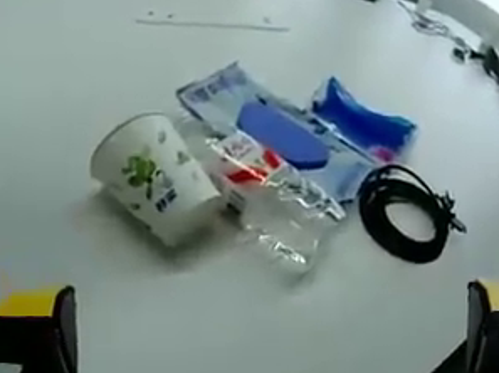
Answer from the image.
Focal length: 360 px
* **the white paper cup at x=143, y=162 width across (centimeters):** 6.1
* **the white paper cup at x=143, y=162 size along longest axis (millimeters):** 90
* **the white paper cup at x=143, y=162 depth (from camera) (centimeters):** 22.9
